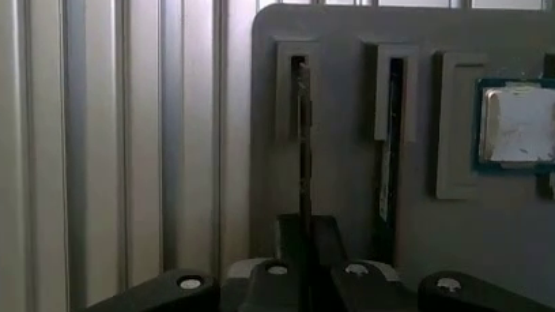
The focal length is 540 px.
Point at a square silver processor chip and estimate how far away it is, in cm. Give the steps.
Position in the image: (520, 116)
Endpoints: (518, 164), (523, 83)
Size in pixels = √((523 − 518)² + (164 − 83)²) = 81 px
Physical size ≈ 3.2 cm
Depth = focal length × physical size ÷ size in pixels = 540 × 3.2 ÷ 81 = 21.3 cm
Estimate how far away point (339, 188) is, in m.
0.218
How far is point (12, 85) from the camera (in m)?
0.218
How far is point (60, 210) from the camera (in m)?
0.223
